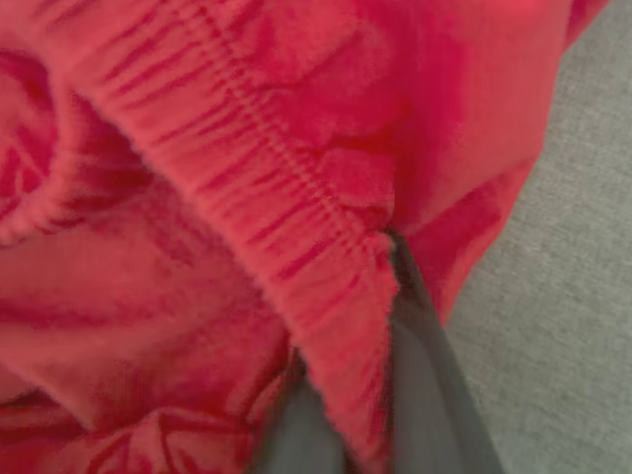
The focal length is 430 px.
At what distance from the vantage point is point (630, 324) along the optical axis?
86 millimetres

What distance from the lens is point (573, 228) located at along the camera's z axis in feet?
0.295

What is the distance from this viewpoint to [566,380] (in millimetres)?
87

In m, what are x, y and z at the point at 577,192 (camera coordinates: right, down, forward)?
(0.060, -0.010, 0.091)

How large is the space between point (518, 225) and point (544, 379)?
1.35 inches

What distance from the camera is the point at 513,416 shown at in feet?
0.288

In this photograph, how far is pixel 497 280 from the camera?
0.091 meters

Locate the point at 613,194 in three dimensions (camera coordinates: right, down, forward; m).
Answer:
(0.068, -0.010, 0.089)

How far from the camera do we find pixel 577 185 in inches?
3.58

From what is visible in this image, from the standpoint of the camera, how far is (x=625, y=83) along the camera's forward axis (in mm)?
92

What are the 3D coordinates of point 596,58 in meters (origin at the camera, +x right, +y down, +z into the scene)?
(0.068, -0.043, 0.094)

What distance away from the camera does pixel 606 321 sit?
87mm

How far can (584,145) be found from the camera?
9.2 cm
